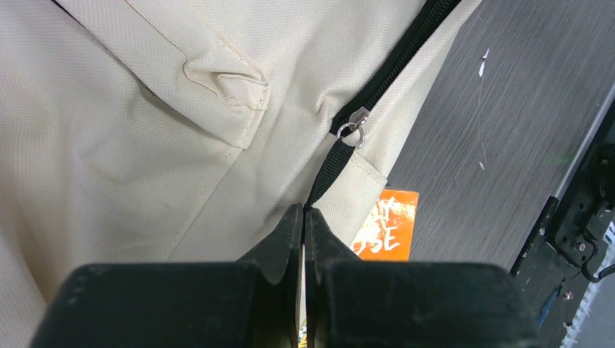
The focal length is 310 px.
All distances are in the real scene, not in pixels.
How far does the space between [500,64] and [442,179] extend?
120 millimetres

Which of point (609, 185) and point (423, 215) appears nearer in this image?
point (423, 215)

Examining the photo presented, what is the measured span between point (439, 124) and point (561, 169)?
168 millimetres

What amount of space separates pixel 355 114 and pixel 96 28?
11.1 cm

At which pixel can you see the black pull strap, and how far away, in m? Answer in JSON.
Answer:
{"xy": [331, 163], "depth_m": 0.147}

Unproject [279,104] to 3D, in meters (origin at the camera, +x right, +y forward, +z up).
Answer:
(-0.014, 0.153, 0.035)

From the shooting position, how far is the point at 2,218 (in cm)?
11.5

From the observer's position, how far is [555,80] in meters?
0.31

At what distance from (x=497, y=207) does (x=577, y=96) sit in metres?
0.15

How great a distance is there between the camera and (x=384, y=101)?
0.483 feet

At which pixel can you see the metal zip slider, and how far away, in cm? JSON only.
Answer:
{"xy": [354, 125], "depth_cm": 14.5}

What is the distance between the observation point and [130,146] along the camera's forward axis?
13.0cm

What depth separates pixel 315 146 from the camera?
148mm

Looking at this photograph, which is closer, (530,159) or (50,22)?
(50,22)

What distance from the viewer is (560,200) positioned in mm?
321

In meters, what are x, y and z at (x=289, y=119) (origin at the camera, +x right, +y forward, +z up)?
(-0.008, 0.150, 0.027)

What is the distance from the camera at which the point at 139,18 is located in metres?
0.13

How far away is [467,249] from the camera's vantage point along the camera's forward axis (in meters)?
0.28

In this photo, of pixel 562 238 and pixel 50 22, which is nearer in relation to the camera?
pixel 50 22
